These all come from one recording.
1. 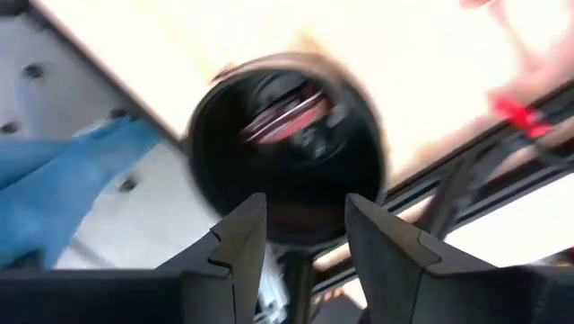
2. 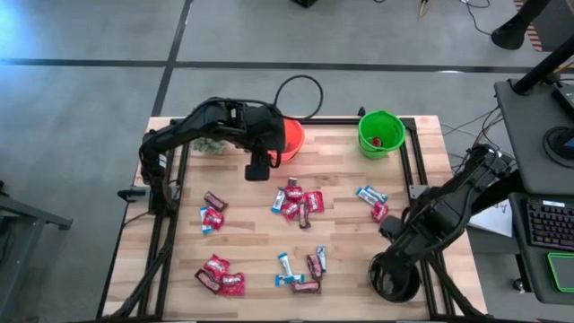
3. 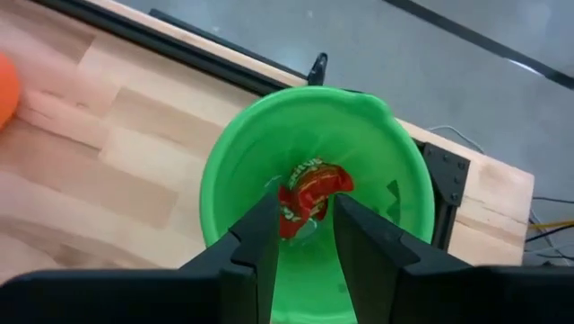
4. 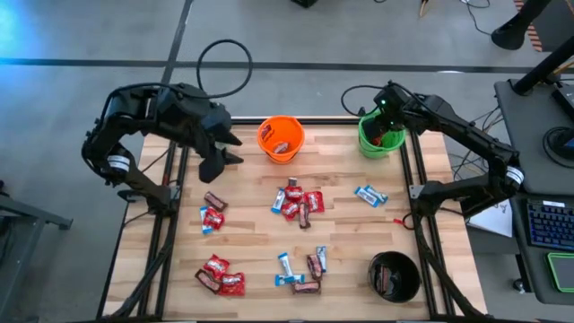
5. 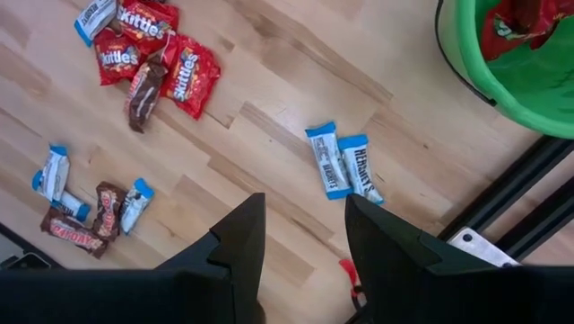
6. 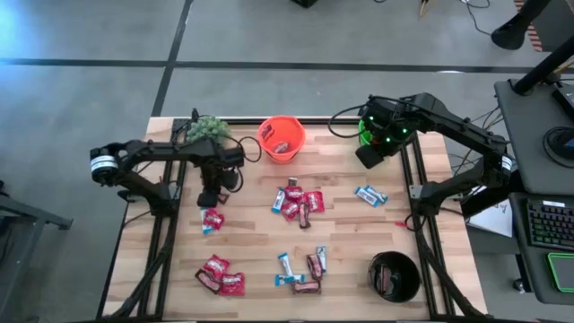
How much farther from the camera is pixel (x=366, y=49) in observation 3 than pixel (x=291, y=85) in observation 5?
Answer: 103 cm.
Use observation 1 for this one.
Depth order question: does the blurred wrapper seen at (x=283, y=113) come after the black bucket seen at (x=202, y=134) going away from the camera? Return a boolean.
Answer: True
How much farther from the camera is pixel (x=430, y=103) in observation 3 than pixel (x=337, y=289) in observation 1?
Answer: 97 cm.
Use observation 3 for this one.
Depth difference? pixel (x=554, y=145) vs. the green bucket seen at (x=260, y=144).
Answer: 115 cm.
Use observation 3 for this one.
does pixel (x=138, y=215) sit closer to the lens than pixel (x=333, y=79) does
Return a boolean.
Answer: True
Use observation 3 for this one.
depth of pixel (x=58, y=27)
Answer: 34 cm.
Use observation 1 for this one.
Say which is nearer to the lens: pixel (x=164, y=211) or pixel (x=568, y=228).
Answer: Pixel (x=568, y=228).
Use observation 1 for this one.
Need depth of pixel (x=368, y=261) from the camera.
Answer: 8 cm.
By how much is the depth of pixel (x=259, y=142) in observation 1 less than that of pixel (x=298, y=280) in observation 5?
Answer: 11 cm.
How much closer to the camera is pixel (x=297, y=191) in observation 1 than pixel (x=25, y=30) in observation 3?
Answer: 5 cm.
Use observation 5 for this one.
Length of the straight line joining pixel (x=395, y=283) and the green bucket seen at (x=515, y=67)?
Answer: 31 cm.
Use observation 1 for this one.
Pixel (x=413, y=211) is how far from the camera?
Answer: 32 cm.
